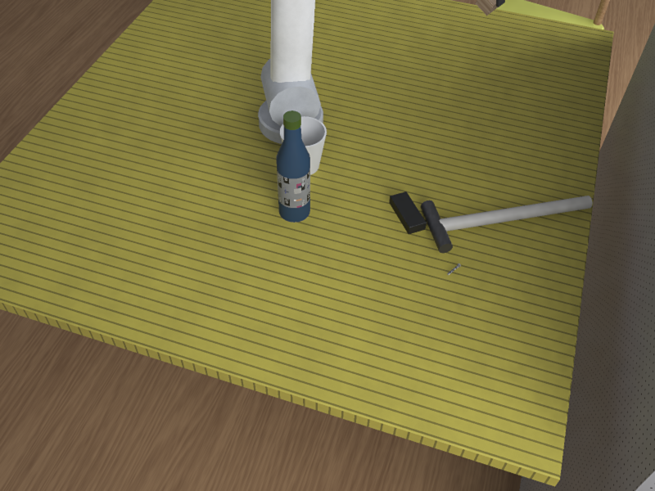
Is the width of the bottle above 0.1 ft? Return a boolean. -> True
